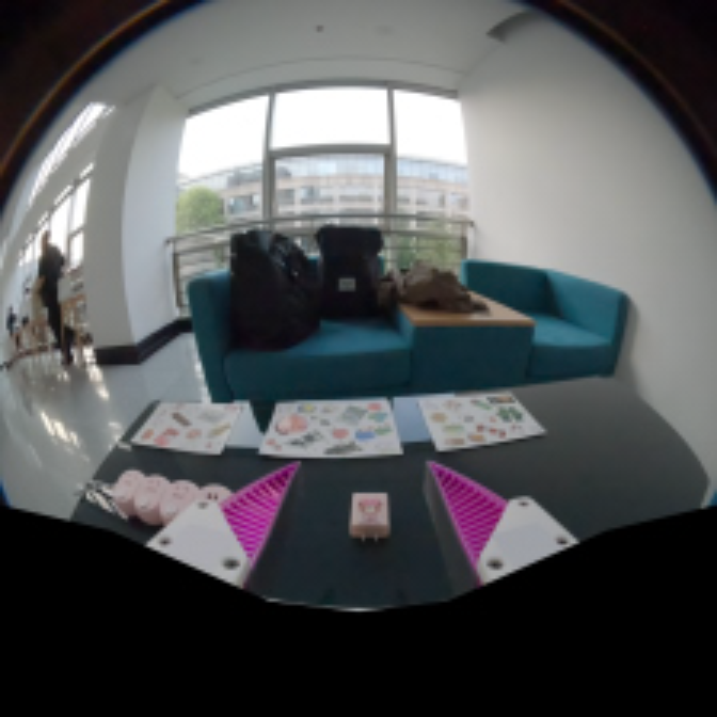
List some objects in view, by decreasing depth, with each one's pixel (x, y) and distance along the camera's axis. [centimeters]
black backpack: [350, 270], 115.9 cm
teal sofa: [577, 328], 111.0 cm
brown jacket: [427, 286], 90.2 cm
black backpack: [273, 286], 78.7 cm
sticker sheet: [468, 420], 44.9 cm
sticker sheet: [340, 427], 44.8 cm
sticker sheet: [174, 427], 42.5 cm
pink charger: [180, 494], 25.4 cm
pink charger: [148, 497], 23.3 cm

